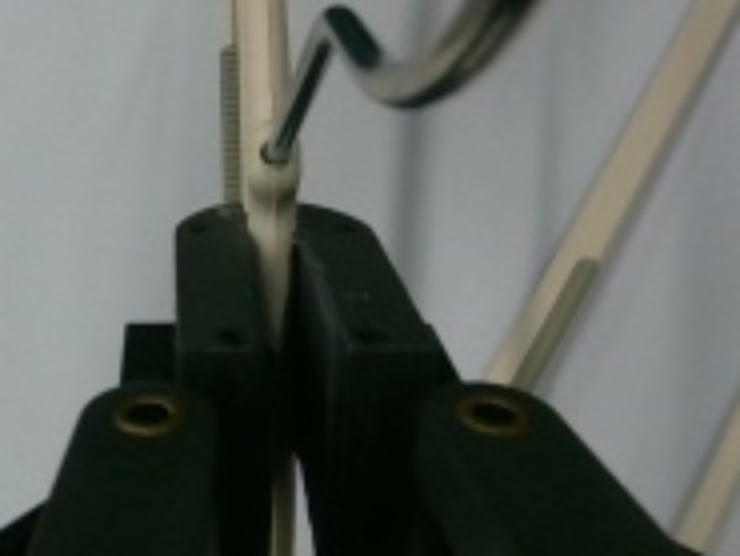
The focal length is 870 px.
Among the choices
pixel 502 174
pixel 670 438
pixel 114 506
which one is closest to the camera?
pixel 114 506

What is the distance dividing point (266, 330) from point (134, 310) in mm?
236

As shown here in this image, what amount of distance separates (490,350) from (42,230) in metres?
0.19

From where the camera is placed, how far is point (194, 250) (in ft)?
0.32

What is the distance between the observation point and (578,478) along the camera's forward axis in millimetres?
67

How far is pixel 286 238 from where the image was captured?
0.353ft

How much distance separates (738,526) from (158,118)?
24.4 centimetres

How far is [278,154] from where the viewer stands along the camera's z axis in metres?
0.11

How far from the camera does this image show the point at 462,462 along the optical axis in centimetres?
6.7

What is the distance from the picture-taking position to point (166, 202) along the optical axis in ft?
1.07

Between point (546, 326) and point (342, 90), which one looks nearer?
point (546, 326)

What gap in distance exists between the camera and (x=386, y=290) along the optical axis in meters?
0.09

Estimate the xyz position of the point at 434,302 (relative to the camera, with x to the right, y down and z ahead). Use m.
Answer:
(0.018, 0.007, 0.279)

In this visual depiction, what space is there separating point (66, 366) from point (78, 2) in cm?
19.6

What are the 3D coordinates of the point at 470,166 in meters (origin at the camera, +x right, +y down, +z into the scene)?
(0.032, -0.038, 0.298)

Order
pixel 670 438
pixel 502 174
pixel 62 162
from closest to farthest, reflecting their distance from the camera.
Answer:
pixel 670 438 → pixel 502 174 → pixel 62 162

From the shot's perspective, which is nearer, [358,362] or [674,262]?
[358,362]

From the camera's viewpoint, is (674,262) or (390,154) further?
(390,154)

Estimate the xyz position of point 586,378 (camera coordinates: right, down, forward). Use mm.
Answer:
(57, 27, 257)

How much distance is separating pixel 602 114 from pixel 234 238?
217mm

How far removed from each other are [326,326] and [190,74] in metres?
0.29

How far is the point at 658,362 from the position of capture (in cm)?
25.4

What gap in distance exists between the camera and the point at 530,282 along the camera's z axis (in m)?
0.27
